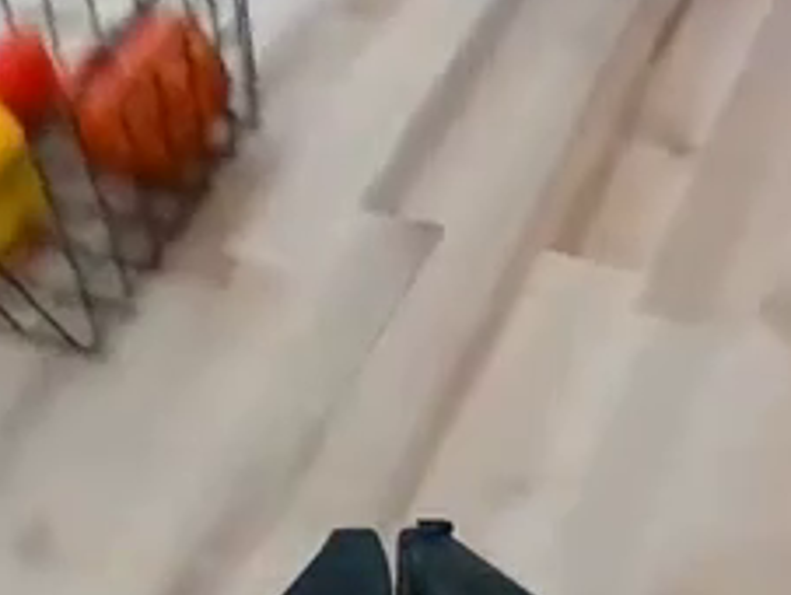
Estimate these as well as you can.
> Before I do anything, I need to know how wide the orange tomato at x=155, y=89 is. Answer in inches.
Somewhere near 3.0in.
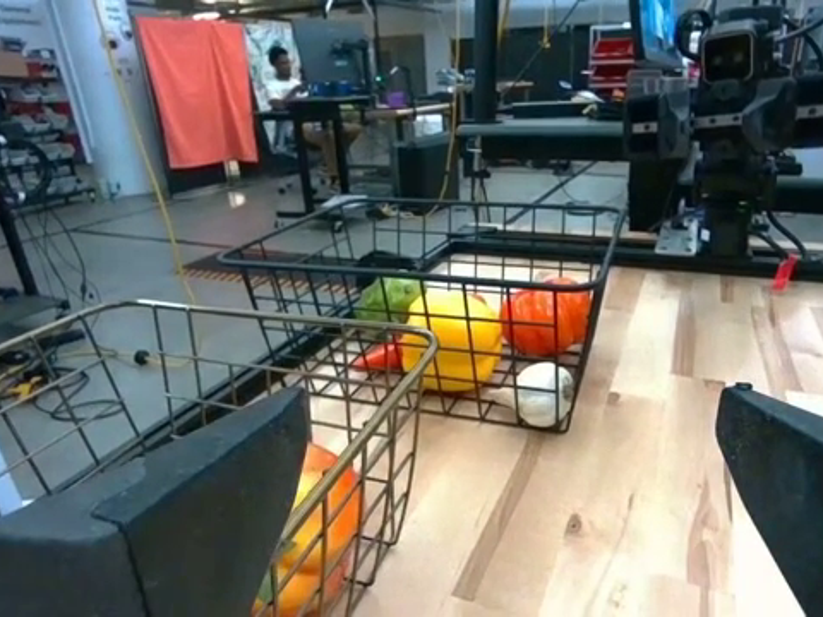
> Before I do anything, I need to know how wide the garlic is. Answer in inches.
Somewhere near 1.8in.
